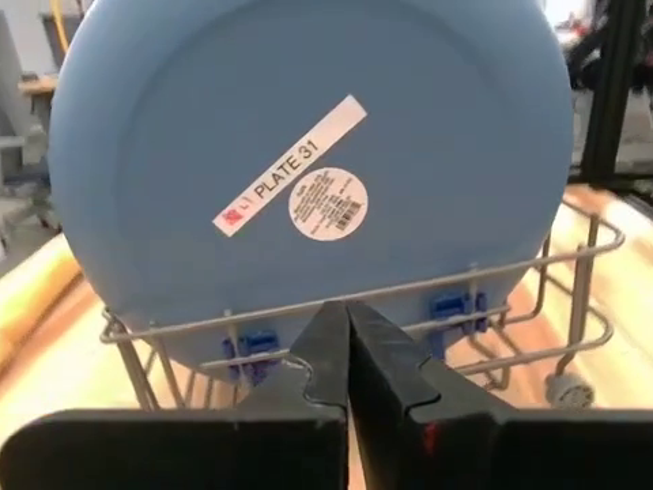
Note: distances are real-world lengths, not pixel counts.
distance from the spot at pixel (0, 157) to the spot at pixel (151, 218) is roughly one hundred twenty-eight inches
The z-distance from the camera to the spot at pixel (557, 285) is sixteen inches.
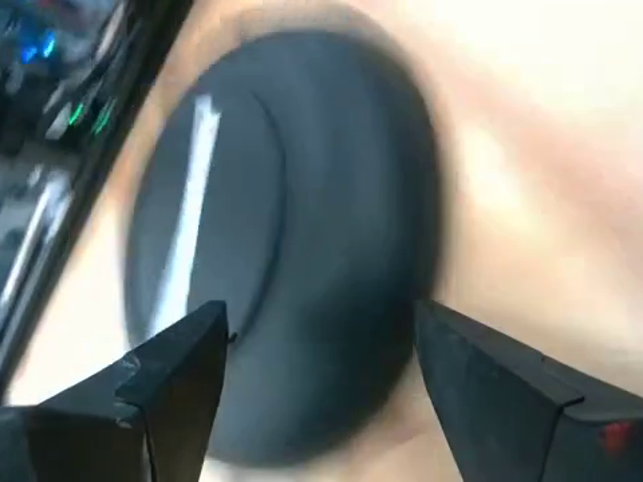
distance from the spot at pixel (318, 311) to the spot at pixel (256, 130) is roughly three inches
The z-distance from the camera to the spot at pixel (295, 243) is six inches.
